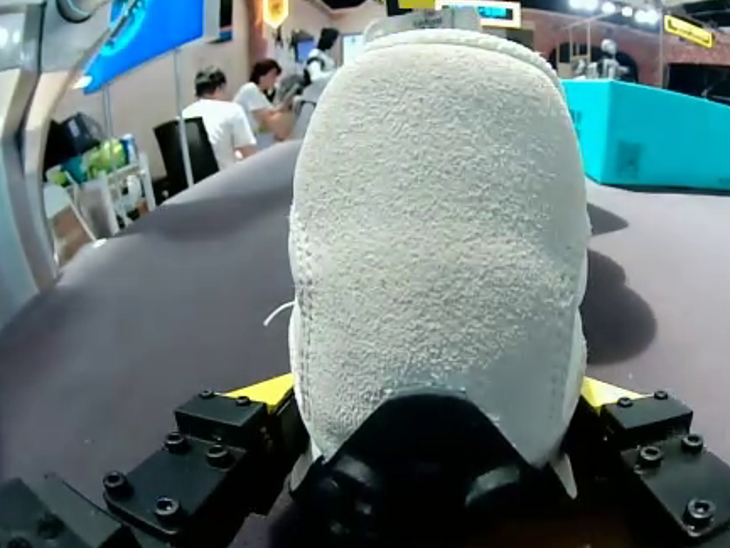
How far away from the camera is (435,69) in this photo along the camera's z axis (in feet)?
0.194

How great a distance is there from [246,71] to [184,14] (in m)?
3.555

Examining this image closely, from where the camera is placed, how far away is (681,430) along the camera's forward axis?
0.053 metres

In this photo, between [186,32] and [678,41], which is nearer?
[186,32]

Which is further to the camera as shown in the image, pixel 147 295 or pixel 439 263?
pixel 147 295

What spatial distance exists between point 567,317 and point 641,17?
711.7 cm

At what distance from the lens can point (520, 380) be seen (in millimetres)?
61

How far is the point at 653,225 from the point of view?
0.255m

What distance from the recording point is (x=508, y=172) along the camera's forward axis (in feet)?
0.191

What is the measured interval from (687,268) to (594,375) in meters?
0.154

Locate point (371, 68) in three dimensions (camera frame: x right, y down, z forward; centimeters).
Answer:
(0.0, -4.1, 6.3)

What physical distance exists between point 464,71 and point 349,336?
0.180 ft

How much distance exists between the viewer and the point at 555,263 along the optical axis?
0.059 metres

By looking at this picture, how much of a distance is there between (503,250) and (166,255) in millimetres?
329

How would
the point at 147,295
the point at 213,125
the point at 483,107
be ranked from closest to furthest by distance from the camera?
1. the point at 483,107
2. the point at 147,295
3. the point at 213,125

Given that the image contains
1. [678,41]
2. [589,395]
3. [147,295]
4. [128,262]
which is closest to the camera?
[589,395]

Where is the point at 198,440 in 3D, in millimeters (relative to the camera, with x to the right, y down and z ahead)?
(-42, 40, 73)

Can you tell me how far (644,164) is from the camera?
0.344 m

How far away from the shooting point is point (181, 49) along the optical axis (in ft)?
3.580

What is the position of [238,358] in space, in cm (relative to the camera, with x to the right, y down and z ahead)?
(-6.6, 4.3, 17.3)

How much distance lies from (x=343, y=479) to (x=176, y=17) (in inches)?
62.56

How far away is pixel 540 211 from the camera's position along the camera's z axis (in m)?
0.059
